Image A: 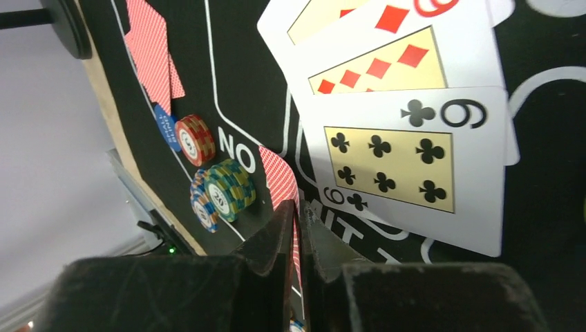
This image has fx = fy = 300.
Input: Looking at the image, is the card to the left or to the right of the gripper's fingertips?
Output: right
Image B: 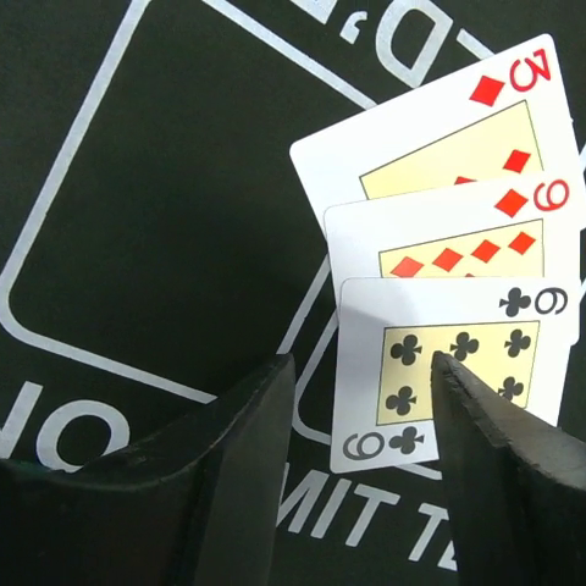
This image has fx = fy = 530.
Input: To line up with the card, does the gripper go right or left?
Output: right
